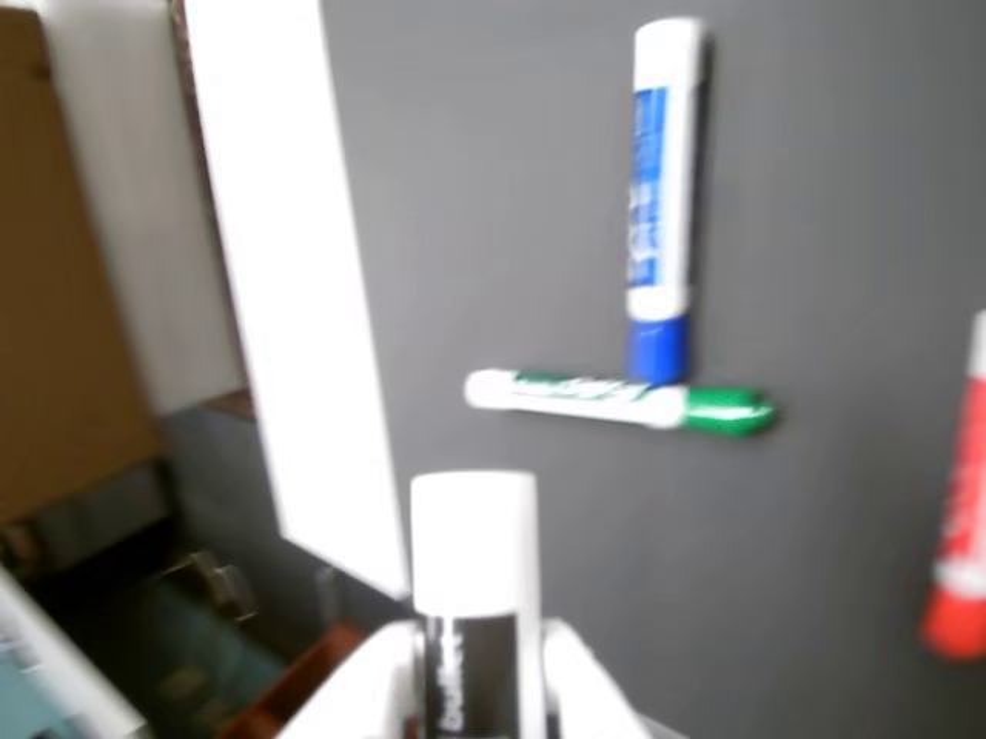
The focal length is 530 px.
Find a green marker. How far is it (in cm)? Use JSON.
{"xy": [615, 401], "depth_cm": 22.6}
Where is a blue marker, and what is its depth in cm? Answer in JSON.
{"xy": [664, 230], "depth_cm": 19.6}
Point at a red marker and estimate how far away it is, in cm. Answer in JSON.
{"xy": [965, 541], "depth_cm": 15.5}
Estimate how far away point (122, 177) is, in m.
0.558
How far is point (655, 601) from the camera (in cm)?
26.9
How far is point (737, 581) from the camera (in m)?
0.236
